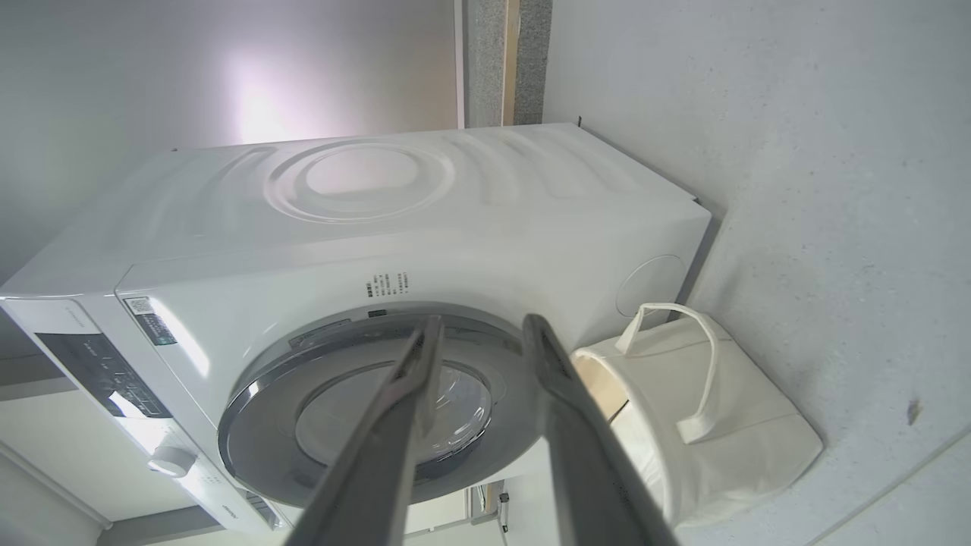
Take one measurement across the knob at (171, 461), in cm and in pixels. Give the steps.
True size ≈ 5.5 cm
Edge pixels: (152, 454), (189, 468)
Apparent size = √((189 - 152)² + (468 - 454)²) = 40 px
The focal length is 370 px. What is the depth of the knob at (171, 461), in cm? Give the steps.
Depth = focal length · true size / apparent size = 370 · 5.5 / 40 = 50.9 cm
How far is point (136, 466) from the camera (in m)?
1.581
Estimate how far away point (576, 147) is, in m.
0.699
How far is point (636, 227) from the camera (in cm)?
48.0
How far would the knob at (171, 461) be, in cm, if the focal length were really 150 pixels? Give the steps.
Depth = focal length · true size / apparent size = 150 · 5.5 / 40 = 20.6 cm
